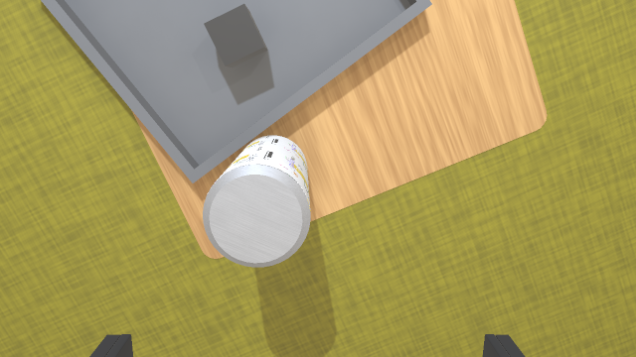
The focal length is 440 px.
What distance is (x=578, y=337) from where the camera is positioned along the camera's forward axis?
1.265ft

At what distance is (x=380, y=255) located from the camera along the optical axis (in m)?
0.36

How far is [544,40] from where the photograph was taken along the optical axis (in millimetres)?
331

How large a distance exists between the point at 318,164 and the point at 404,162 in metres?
0.07

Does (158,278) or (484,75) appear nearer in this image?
(484,75)

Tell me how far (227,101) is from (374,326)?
0.22 m

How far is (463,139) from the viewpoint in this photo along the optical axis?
13.52 inches

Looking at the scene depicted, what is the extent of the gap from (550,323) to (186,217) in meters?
0.32

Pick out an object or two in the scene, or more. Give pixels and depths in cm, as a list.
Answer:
- block [236,36]: 29.0 cm
- can [260,204]: 21.0 cm

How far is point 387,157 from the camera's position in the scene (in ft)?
1.13

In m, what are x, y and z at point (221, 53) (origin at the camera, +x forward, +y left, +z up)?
(0.292, 0.065, 0.084)

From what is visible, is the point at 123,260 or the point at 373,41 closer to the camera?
the point at 373,41

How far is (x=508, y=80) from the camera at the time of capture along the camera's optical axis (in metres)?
0.34

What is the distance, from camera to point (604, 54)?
334 millimetres

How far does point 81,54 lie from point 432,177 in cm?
28.1

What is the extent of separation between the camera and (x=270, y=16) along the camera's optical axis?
1.037ft

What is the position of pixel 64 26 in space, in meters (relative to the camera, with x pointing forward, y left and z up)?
(0.297, 0.173, 0.104)
